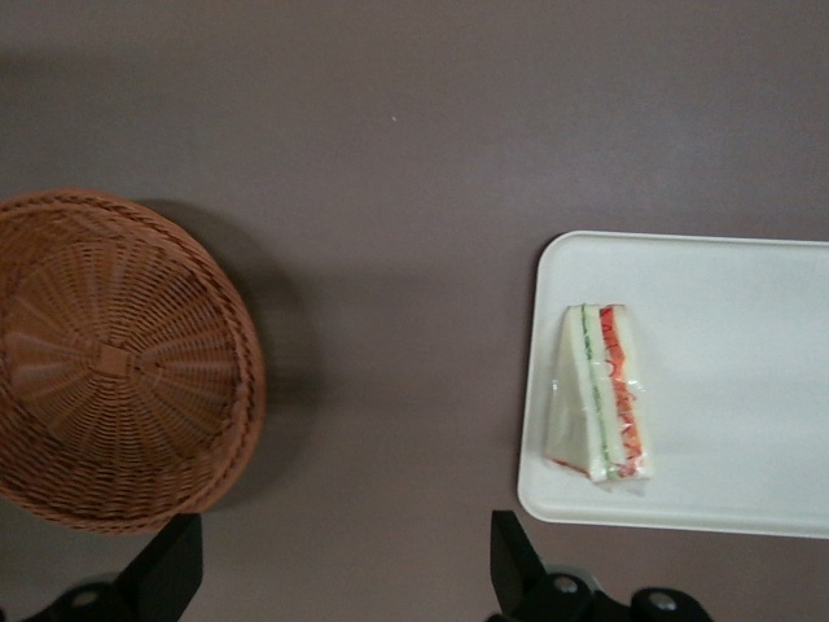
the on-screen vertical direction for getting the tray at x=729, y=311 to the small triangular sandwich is down
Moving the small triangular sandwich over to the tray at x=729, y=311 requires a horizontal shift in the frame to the right.
